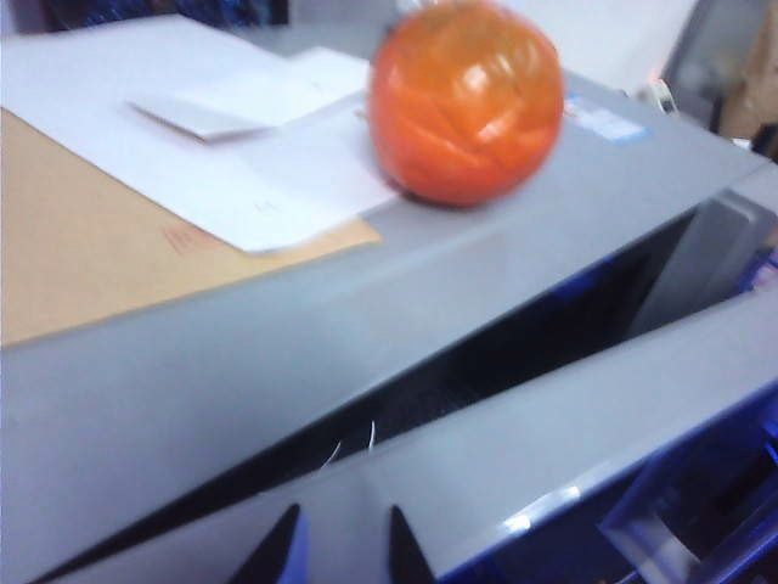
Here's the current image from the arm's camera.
the orange at x=468, y=100 L-R distance from jaws	right: 3.1 centimetres
the brown envelope at x=99, y=232 left-right relation to gripper	left
the orange at x=468, y=100 camera range	18.2 centimetres
the brown envelope at x=99, y=232 distance to camera	17.3 centimetres
